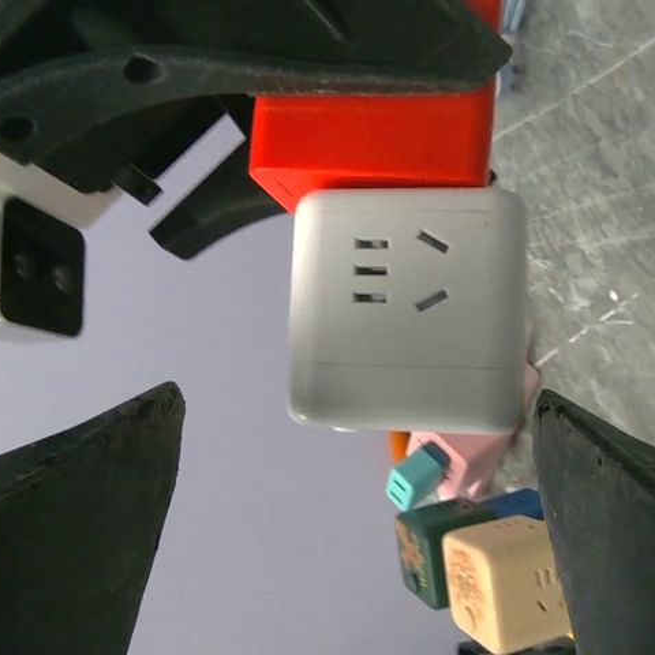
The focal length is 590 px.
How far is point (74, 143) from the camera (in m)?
0.167
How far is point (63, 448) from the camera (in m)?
0.100
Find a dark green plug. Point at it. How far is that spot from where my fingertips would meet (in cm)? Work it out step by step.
Where the fingertips would meet: pixel (357, 400), depth ≈ 14.9 cm
Dark green plug: pixel (429, 521), depth ≈ 39.6 cm
Forward = object depth - fingertip depth = 39.6 - 14.9 = 24.7 cm
Right of the fingertips ≈ 3.8 cm
Down from the fingertips ≈ 11.1 cm
Distance = √(forward² + right² + down²) = √(24.7² + 3.8² + 11.1²) = 27.3 cm
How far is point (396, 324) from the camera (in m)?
0.136
